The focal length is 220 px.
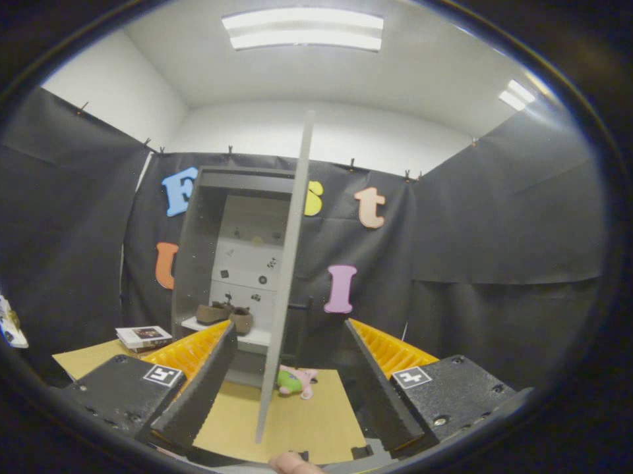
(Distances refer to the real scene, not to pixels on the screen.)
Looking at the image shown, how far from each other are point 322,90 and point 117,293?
2.61m

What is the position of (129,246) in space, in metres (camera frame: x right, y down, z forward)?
(-1.143, 0.054, 0.966)

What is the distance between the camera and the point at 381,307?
106.5 cm

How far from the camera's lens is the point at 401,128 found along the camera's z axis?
67.90 inches

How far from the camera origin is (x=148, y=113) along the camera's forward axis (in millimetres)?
1209

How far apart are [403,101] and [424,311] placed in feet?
7.03

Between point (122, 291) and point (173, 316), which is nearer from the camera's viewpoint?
point (173, 316)

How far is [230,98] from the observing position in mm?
1787

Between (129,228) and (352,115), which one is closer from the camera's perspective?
(129,228)

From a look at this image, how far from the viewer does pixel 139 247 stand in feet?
3.23

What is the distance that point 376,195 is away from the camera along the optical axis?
1197 mm

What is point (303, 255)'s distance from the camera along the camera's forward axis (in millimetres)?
1101

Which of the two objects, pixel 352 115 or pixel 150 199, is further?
pixel 352 115

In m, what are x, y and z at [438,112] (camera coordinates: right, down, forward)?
(1.355, -1.509, 1.620)

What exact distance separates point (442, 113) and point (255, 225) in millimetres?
2311

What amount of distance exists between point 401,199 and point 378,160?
614 millimetres

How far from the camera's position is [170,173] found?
44.93 inches
